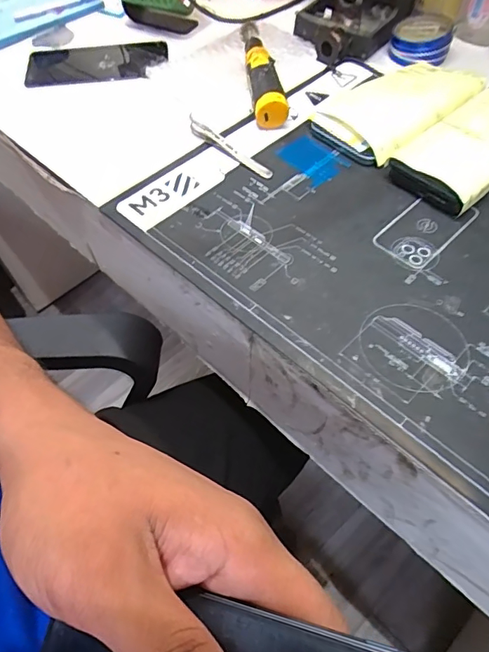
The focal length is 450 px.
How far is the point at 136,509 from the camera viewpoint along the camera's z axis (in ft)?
0.436

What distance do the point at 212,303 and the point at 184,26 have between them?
41.9 centimetres

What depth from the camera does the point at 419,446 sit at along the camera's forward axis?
26.8 centimetres

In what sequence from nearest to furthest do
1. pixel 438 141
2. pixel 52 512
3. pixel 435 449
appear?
pixel 52 512, pixel 435 449, pixel 438 141

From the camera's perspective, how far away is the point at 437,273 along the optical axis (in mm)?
350

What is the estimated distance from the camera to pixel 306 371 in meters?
0.302

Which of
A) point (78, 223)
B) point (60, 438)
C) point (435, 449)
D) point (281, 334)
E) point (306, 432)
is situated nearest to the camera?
point (60, 438)

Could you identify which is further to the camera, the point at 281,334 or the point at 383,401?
the point at 281,334

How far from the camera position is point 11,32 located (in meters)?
0.563

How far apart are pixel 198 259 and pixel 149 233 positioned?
0.050m

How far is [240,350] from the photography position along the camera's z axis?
1.169ft

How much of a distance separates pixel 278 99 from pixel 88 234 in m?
0.221

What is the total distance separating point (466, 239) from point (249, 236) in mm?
172

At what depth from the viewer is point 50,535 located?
0.124 metres

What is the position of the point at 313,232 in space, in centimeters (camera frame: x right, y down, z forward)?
(5.5, -7.4, 37.5)

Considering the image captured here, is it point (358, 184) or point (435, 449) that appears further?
point (358, 184)

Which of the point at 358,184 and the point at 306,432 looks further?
the point at 358,184

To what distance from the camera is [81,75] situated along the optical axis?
534 mm

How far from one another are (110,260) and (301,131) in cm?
22.2

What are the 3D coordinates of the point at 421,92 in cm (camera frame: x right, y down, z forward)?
(16.8, -21.9, 45.6)

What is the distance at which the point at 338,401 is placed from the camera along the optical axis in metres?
0.290

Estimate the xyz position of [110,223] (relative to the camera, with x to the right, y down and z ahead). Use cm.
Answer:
(-11.5, -8.6, 39.6)

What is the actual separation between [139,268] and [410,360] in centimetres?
24.5
